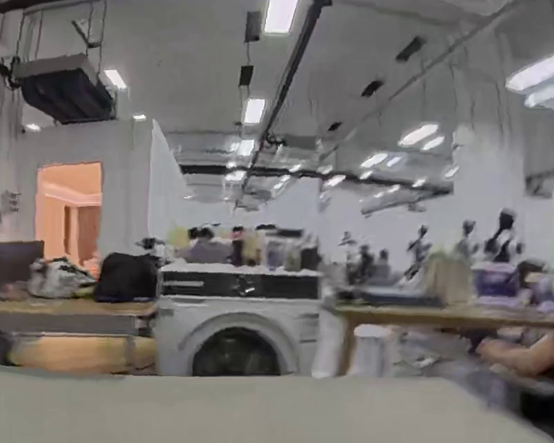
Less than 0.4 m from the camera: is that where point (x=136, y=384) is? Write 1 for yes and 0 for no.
0
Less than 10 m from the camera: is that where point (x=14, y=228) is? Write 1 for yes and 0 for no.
1
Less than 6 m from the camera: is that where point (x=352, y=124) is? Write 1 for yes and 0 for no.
0
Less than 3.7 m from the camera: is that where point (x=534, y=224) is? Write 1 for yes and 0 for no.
0
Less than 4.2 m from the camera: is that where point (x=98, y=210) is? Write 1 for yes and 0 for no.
0
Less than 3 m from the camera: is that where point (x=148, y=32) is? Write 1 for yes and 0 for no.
0
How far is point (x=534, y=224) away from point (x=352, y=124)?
4.32 m
